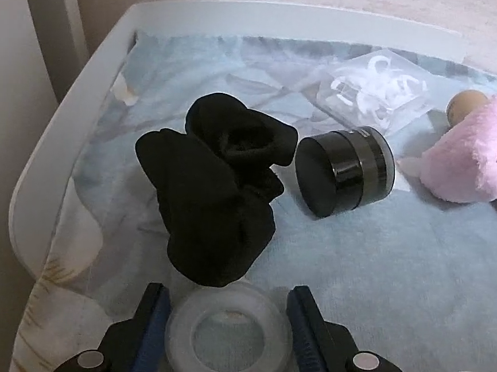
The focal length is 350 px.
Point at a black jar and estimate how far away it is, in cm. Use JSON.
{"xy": [344, 170], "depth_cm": 13.5}
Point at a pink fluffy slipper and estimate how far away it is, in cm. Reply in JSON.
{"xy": [493, 153], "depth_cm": 13.4}
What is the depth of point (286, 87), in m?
0.229
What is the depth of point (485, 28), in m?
0.201
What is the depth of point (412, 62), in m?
0.220
